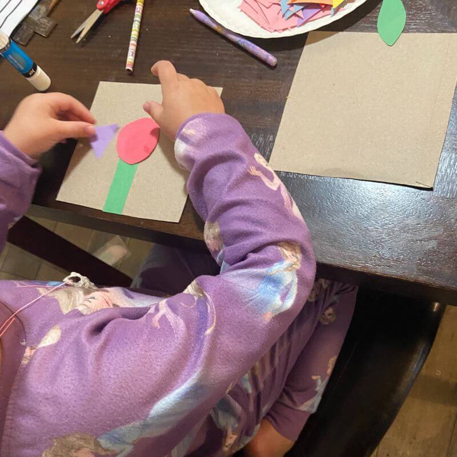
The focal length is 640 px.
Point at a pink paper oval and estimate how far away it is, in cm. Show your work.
Location: (137, 140)
Opposite edges: (122, 159), (153, 120)
Size in the image = sqrt((153 - 122)^2 + (159 - 120)^2) = 50 px
Real size: about 6.0 cm
Depth = focal length * real size / size in the image = 640 * 6.0 / 50 = 76.8 cm
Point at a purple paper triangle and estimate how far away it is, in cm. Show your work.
Location: (103, 138)
Opposite edges: (94, 152), (112, 124)
Size in the image = sqrt((112 - 94)^2 + (152 - 124)^2) = 33 px
Real size: about 4.1 cm
Depth = focal length * real size / size in the image = 640 * 4.1 / 33 = 79.5 cm
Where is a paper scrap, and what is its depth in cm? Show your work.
Location: (120, 187)
Opposite edges: (111, 212), (128, 163)
Size in the image = sqrt((128 - 111)^2 + (212 - 163)^2) = 52 px
Real size: about 6.1 cm
Depth = focal length * real size / size in the image = 640 * 6.1 / 52 = 75.1 cm
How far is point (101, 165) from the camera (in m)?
0.78
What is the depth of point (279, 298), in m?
0.65
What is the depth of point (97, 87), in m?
0.81
